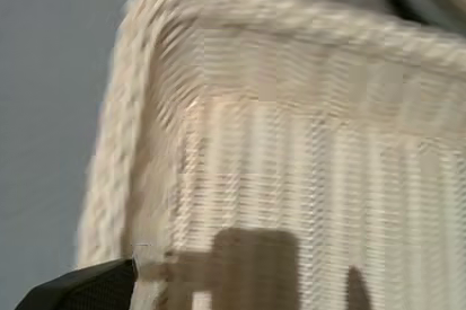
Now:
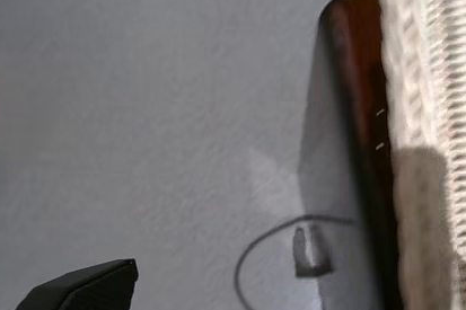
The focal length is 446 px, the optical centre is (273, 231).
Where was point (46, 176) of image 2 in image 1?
out of view
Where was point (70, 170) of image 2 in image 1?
out of view
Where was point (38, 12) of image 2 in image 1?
out of view
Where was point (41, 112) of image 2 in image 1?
out of view
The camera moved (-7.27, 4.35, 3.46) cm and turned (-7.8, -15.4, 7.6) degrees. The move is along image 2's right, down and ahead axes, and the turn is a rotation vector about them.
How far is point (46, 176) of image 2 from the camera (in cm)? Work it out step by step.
Same point in image 1: out of view, so can't triangulate
Depth ~ 66.8 cm
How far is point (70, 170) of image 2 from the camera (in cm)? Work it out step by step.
Same point in image 1: out of view, so can't triangulate
Depth ~ 65.9 cm
